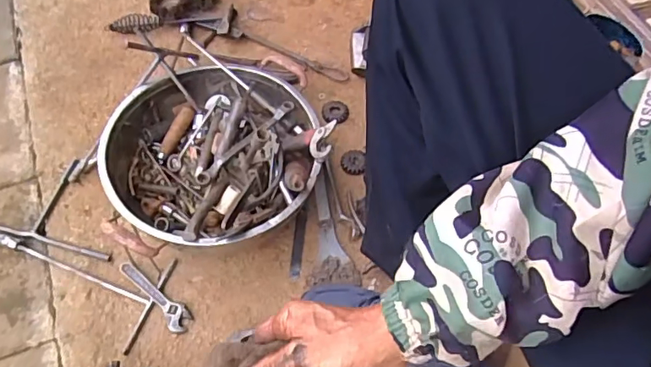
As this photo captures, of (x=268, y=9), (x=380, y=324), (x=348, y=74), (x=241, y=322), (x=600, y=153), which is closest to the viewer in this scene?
(x=600, y=153)

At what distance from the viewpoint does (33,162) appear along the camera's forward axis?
0.96 meters

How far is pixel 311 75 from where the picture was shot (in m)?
1.02

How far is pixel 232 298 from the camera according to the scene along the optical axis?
80.2 cm

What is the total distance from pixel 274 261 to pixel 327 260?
0.283ft

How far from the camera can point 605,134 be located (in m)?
0.36

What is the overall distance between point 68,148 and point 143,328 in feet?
1.31

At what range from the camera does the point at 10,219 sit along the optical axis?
35.12 inches

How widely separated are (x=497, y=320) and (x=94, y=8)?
3.882 ft

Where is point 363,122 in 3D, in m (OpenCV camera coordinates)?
(0.070, -0.113, 0.964)

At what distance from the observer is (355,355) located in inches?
15.04

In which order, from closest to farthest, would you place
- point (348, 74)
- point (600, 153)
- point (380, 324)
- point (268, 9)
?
point (600, 153) < point (380, 324) < point (348, 74) < point (268, 9)

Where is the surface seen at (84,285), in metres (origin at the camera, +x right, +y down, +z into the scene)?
(-0.378, 0.160, 0.818)

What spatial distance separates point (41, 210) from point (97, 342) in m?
0.27

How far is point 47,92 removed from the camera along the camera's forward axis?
3.461ft

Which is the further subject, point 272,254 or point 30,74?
point 30,74

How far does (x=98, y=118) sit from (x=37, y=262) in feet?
0.99

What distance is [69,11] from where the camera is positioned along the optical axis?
1215 mm

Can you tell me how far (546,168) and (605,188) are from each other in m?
0.04

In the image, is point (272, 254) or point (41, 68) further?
point (41, 68)

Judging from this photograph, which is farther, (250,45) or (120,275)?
(250,45)

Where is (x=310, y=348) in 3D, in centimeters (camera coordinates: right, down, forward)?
(-1.1, 12.4, 39.2)

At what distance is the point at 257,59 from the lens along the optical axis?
106.4cm
